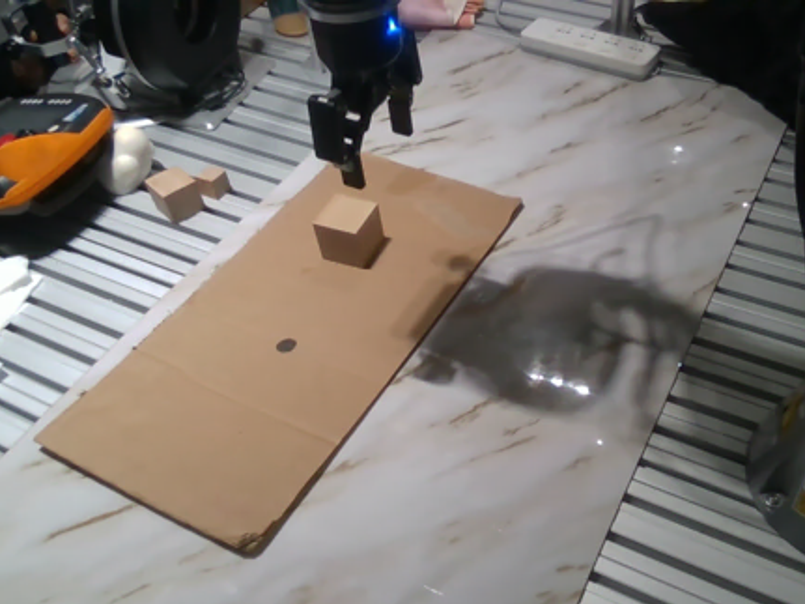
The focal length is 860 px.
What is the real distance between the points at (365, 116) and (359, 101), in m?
0.014
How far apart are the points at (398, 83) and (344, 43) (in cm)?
9.4
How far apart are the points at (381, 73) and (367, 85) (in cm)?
2.4
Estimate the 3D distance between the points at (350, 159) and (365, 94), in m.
0.060
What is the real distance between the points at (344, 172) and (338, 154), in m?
0.040
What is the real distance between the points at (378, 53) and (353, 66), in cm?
2.3
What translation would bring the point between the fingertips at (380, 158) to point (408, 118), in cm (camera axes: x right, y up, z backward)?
2.7, 4.0, -0.7
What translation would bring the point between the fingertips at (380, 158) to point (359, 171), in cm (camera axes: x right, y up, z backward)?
-1.3, -2.2, 4.6
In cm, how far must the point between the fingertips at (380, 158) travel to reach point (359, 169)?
5.2
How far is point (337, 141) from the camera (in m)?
0.742
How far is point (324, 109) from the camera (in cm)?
72.6
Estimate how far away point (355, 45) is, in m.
0.709
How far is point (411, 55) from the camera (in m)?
0.809
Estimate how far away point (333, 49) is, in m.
0.716
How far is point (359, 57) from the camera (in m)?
0.717
